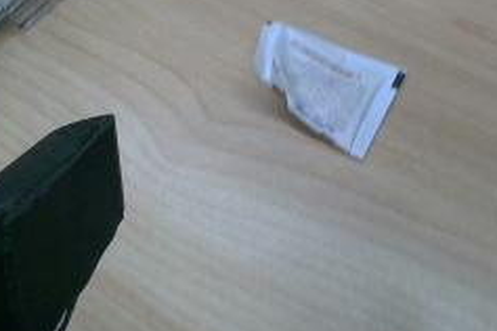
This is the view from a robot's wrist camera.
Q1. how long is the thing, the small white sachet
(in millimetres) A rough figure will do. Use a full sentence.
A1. The span of the small white sachet along its longest direction is 61 mm.

